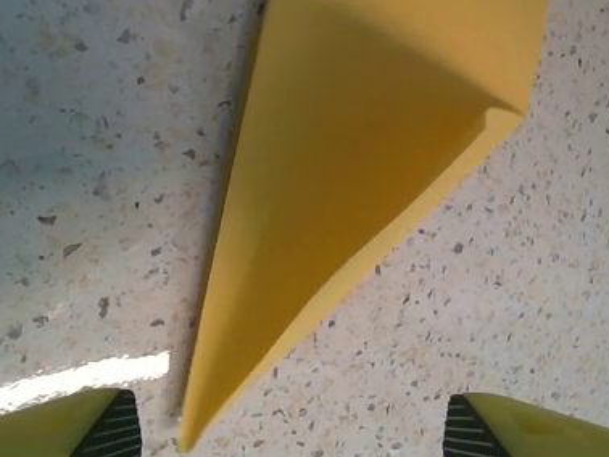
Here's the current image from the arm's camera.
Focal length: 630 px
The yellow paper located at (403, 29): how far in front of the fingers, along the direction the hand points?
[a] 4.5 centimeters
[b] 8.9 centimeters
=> b
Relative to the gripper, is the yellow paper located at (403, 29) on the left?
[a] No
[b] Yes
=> a
